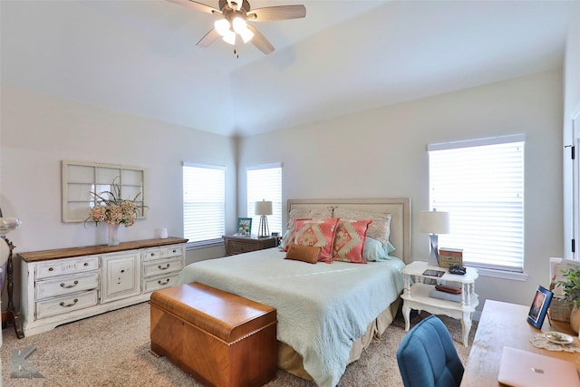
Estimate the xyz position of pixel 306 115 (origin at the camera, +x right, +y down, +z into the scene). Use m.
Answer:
(0.26, -1.22, 4.56)

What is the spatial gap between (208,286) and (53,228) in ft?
7.34

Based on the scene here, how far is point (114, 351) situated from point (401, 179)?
11.9 ft

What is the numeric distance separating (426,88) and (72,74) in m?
4.15

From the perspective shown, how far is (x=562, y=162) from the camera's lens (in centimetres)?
279

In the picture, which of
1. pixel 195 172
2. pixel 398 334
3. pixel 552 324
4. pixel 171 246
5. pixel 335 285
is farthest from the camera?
pixel 195 172

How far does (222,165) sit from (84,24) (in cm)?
287

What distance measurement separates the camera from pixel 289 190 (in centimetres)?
493

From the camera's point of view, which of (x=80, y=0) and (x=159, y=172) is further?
(x=159, y=172)

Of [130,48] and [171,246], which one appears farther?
[171,246]

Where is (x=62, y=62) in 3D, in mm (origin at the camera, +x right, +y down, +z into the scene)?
(-2522, -1454, 3219)

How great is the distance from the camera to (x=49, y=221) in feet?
11.4

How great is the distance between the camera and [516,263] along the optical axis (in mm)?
3047

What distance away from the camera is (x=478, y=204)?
10.6 feet

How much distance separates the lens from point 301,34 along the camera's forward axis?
3271 millimetres

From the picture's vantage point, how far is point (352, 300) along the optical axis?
234cm

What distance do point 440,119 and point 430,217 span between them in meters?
1.26

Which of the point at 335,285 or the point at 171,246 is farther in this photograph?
the point at 171,246

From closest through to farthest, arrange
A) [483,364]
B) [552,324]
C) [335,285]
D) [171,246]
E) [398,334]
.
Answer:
[483,364], [552,324], [335,285], [398,334], [171,246]

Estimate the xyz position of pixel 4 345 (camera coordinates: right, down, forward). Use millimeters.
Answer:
(-2818, 1501, 2867)

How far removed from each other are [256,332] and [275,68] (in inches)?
127

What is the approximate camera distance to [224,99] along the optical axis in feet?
15.4

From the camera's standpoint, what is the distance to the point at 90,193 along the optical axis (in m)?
3.81
